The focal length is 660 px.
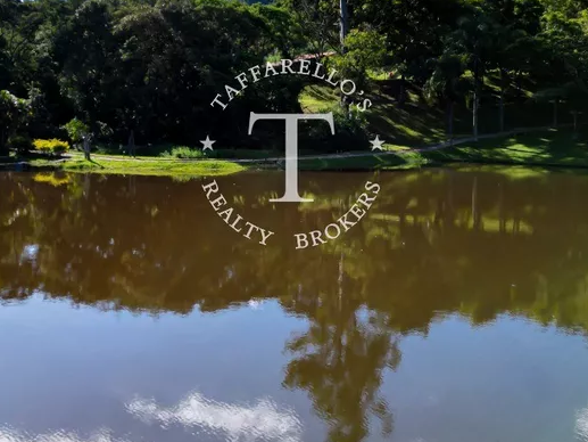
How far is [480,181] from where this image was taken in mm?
24696

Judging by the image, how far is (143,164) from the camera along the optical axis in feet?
89.8

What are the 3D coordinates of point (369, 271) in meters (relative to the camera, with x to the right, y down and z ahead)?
(1.46, 0.96, 13.05)

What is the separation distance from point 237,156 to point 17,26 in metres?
20.8

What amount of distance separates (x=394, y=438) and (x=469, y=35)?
26.7 meters

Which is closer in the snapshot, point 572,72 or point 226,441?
point 226,441

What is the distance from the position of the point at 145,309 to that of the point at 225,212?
302 inches

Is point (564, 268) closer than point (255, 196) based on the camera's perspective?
Yes

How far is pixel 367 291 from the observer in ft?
38.9

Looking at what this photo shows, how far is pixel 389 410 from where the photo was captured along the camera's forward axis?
757 centimetres

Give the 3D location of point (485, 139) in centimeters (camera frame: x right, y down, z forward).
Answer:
(953, -410, 3276)

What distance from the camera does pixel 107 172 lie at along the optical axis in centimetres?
2656

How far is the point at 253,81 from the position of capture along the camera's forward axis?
3107 centimetres

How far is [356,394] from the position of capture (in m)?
8.01

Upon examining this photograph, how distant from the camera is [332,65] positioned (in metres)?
30.8

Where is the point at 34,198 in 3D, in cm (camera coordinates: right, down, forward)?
(-823, -74, 2097)

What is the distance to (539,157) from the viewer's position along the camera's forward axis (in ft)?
97.6

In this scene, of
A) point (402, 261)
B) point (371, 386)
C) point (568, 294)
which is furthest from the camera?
point (402, 261)

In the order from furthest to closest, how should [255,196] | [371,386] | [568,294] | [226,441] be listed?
[255,196]
[568,294]
[371,386]
[226,441]

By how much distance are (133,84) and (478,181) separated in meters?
16.8

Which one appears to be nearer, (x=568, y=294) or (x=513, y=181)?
(x=568, y=294)

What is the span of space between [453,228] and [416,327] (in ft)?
24.0

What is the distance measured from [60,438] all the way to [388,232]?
35.4 feet
